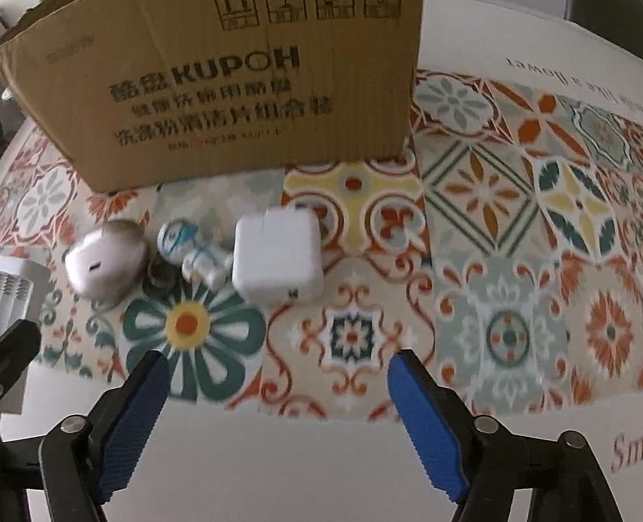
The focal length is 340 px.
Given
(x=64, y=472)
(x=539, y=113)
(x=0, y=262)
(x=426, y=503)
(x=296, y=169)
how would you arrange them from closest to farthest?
1. (x=64, y=472)
2. (x=0, y=262)
3. (x=426, y=503)
4. (x=296, y=169)
5. (x=539, y=113)

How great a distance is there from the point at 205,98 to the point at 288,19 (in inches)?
2.54

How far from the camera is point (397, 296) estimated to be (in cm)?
18.6

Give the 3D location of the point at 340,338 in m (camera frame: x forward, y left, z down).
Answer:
(0.176, -0.010, 0.040)

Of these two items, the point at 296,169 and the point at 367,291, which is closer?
the point at 367,291

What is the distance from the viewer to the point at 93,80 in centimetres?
13.4

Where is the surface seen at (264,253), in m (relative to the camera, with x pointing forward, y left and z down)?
(0.168, 0.028, -0.004)

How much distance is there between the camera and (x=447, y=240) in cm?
20.0

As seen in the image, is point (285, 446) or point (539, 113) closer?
point (285, 446)

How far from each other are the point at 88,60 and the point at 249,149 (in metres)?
0.113

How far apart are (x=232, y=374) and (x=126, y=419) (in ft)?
0.330

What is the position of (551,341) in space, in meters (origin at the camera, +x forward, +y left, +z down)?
(0.169, -0.140, 0.047)

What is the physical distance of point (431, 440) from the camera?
0.080 meters

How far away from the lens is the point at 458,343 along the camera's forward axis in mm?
172

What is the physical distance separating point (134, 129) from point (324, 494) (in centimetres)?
22.9

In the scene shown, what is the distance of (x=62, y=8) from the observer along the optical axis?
90mm

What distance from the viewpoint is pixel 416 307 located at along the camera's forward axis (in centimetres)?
18.3

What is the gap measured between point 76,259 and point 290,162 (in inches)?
6.03

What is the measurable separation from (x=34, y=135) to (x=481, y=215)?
473mm

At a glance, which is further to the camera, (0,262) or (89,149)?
(89,149)

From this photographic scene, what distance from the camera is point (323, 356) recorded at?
17.3cm

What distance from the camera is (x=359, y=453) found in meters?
0.150

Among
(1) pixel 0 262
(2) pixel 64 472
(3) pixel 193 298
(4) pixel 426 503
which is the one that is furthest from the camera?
(3) pixel 193 298
